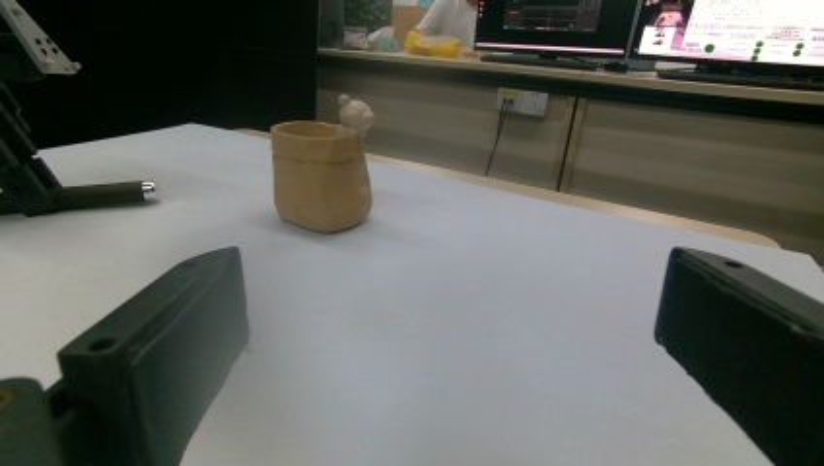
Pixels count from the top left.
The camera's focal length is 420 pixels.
The physical width of the cup @ (321, 175) comes out to 7.6 cm.
The distance from the camera to the cup @ (321, 175) comes out to 32.7 cm.
